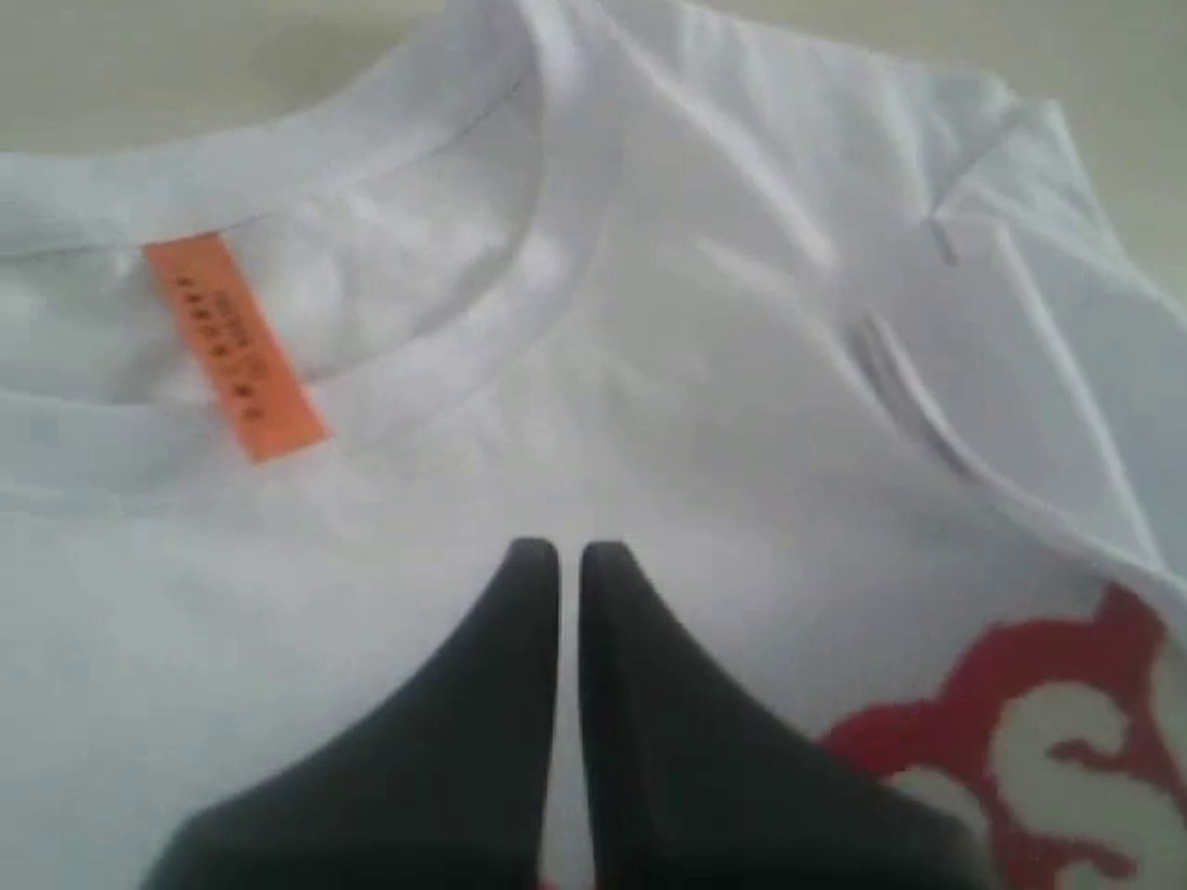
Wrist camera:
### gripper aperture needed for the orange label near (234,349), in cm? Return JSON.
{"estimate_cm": 1.4}

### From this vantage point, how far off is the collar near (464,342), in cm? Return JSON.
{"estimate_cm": 18.8}

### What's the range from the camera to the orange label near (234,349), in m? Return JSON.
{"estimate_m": 0.165}

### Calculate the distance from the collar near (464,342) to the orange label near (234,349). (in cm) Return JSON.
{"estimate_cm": 4.4}

